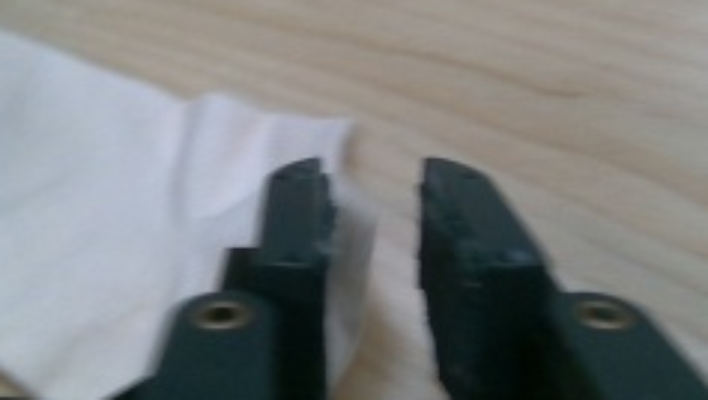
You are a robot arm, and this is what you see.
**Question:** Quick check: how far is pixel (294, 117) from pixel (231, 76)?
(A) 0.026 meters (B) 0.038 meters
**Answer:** A

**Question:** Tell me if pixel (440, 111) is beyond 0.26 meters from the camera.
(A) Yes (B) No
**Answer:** B

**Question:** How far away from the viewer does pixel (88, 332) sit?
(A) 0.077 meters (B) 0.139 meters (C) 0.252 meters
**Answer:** B

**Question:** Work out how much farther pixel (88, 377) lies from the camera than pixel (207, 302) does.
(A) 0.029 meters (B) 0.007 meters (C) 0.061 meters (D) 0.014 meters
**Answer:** C

